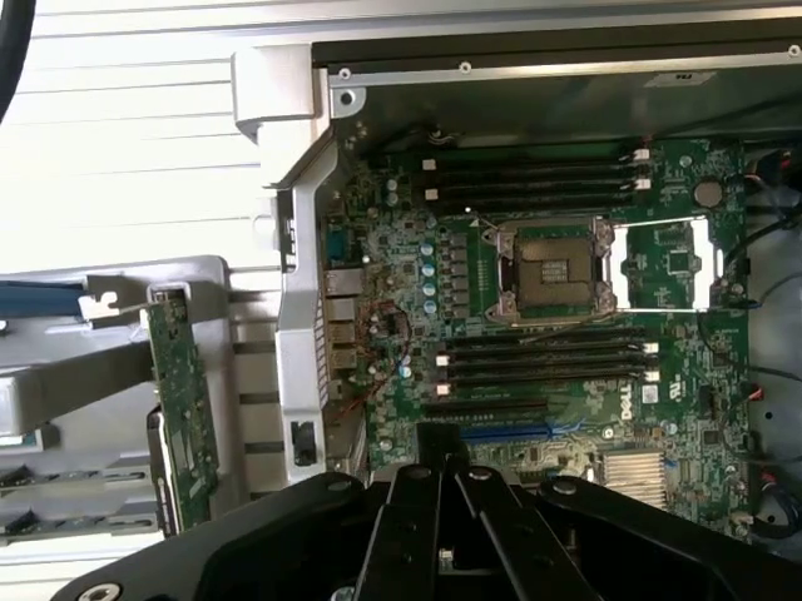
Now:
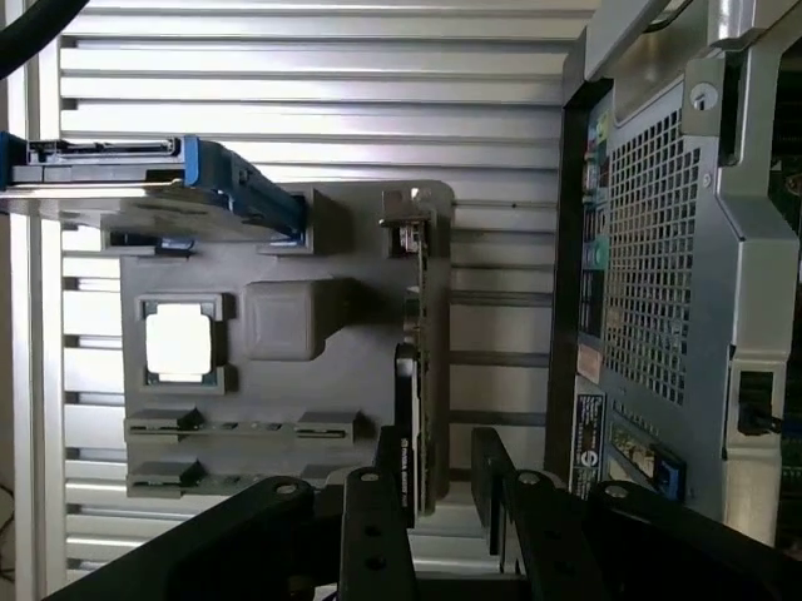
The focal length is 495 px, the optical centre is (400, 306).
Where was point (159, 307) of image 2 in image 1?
out of view
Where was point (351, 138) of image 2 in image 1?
[138, 223]
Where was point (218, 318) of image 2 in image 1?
hidden
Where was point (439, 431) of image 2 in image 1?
[236, 461]
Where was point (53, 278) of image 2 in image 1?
out of view
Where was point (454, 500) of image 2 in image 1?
hidden
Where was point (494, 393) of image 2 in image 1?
[279, 426]
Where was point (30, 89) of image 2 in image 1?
out of view
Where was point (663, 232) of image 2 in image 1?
hidden
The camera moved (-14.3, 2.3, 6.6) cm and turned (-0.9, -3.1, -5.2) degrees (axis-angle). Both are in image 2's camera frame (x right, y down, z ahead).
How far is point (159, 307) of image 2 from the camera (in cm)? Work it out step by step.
Same point in image 1: out of view, so can't triangulate
Depth ≈ 31.2 cm
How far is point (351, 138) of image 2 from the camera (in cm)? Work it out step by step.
Same point in image 1: (138, 223)
Lens distortion: small
Corrected for the turn = (138, 223) rotated by (0.9, 3.1, 5.2) degrees = (179, 196)
Shift in x = 179 − 351 = -172 px
Pixels from centre = 179 − 400 = -221 px
Depth = (focal length × move right − pixels from centre × move ahead) ÷ shift = (495 × (-14.3) − (-221) × 6.6) ÷ (-172) = (-7078.5 − (-1458.6)) ÷ (-172) = -5619.9 ÷ (-172) = 32.7 cm
